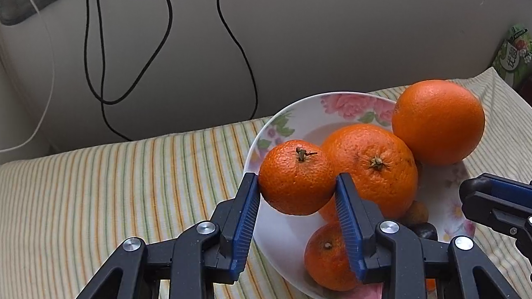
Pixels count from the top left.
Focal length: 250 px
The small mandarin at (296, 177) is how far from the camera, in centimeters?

approx. 10.5 cm

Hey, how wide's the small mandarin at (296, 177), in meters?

approx. 0.034 m

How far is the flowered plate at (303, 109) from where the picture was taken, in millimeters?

approx. 211 mm

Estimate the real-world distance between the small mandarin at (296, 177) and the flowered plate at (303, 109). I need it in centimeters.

approx. 11.1 cm

